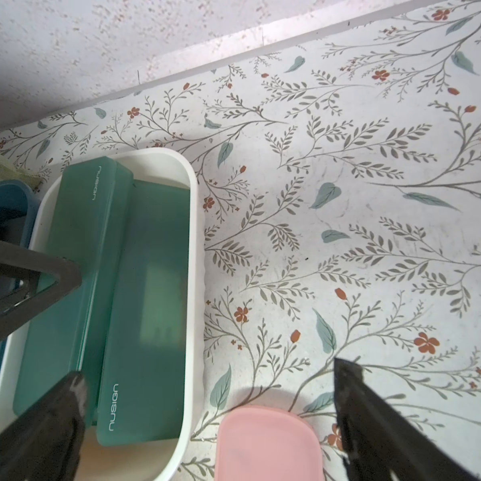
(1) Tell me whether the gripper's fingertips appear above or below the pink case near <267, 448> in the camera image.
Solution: In the camera image, the gripper's fingertips are above the pink case near <267, 448>.
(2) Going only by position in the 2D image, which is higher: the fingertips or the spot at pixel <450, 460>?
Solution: In the 2D image, the fingertips appear higher than the spot at pixel <450, 460>.
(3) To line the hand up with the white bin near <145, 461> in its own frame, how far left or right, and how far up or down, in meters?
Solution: Shift 0.046 meters to the left and 0.129 meters down.
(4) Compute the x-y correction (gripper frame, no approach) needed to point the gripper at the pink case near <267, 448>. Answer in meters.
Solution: Aligning the claw with the pink case near <267, 448> in the gripper's own frame takes 0.042 meters to the right and 0.131 meters down.
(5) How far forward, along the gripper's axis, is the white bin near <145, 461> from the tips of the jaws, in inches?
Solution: Around 1.6 inches to go.
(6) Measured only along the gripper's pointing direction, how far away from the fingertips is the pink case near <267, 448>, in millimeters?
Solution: Approximately 50 millimeters.
